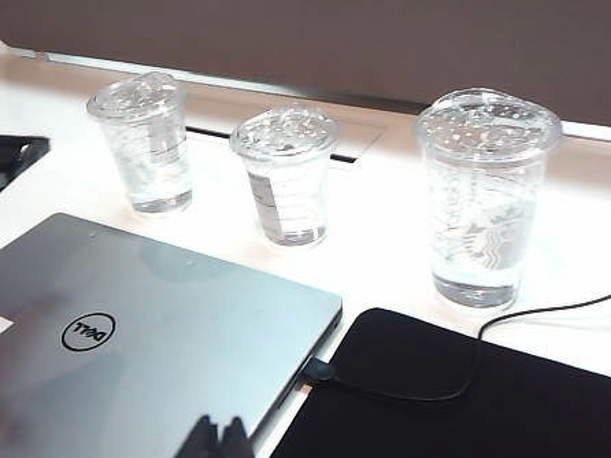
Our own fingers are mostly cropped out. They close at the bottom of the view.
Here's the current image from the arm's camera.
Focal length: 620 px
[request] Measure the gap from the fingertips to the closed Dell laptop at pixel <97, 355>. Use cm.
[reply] Roughly 38.4cm.
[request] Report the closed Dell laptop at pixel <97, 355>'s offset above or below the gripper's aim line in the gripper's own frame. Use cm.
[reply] Down 24.9cm.
